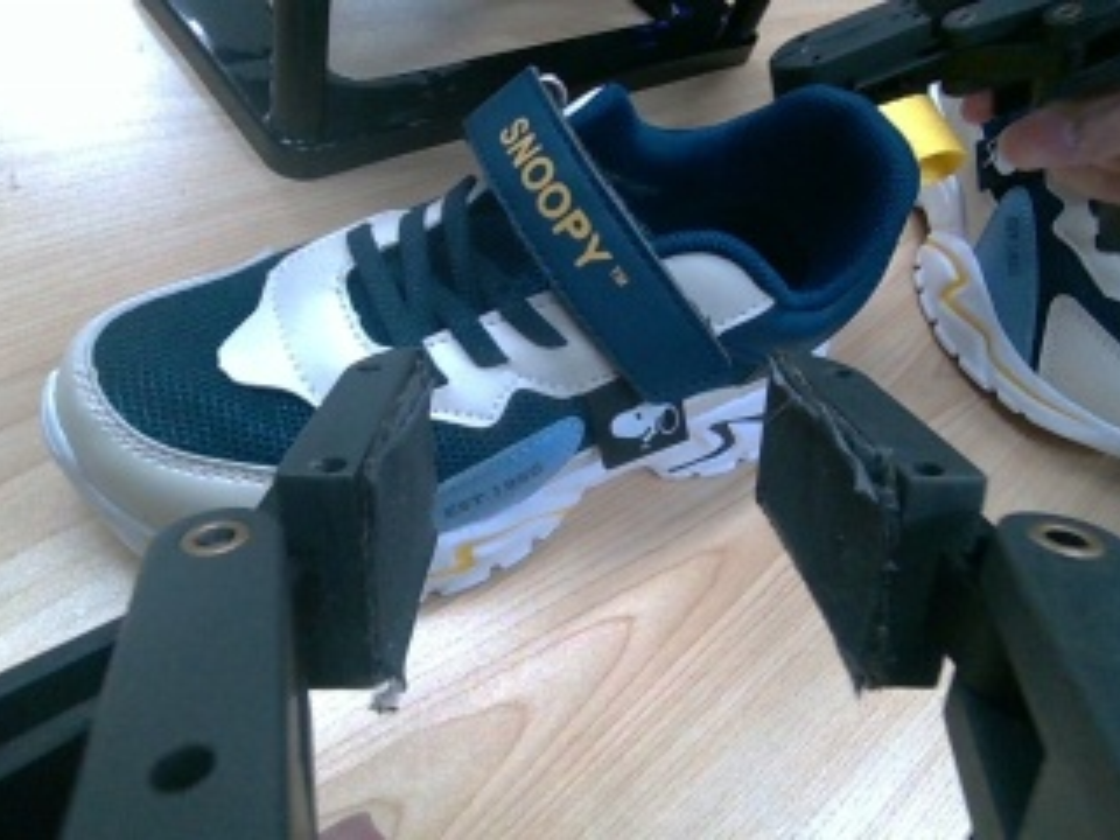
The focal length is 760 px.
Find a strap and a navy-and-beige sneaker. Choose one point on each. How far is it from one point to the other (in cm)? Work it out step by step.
Strap: at (638, 320), depth ≈ 15.7 cm
Navy-and-beige sneaker: at (1062, 320), depth ≈ 27.9 cm
Offset across the image ≈ 17.3 cm
Depth offset = 27.9 - 15.7 = 12.2 cm
Straight-line distance = √(offset across the image² + depth offset²) = √(17.3² + 12.2²) = 21.2 cm
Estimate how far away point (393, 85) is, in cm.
28.1
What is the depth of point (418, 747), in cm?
17.6
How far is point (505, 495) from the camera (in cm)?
17.3
